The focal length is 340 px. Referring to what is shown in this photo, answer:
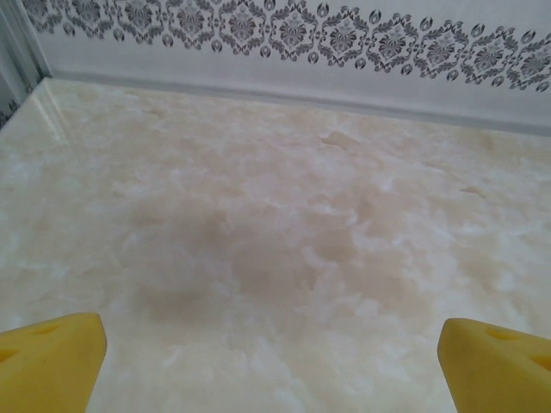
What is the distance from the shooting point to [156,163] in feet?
1.144

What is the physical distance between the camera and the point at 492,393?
0.074 metres

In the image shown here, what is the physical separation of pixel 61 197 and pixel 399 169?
1.131 feet

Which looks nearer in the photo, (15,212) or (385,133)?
(15,212)

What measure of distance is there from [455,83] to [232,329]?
413 mm

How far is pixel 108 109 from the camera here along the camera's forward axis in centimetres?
39.3

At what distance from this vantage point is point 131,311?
0.835ft

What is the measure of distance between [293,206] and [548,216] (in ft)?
0.895

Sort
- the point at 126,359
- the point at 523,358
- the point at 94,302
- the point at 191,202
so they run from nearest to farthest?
the point at 523,358 → the point at 126,359 → the point at 94,302 → the point at 191,202

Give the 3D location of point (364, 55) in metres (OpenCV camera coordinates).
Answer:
(0.117, -0.190, 0.415)

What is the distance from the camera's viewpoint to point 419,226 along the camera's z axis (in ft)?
1.080

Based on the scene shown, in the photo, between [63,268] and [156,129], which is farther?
[156,129]

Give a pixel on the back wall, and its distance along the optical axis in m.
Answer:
(284, 52), 0.417 m

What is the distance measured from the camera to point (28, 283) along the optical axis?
0.854 ft

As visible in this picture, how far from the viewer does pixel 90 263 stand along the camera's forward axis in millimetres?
275

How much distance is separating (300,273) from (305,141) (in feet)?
0.549

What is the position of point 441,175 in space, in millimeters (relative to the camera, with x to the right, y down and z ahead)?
(191, -38, 376)

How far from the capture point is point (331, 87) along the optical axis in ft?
1.460
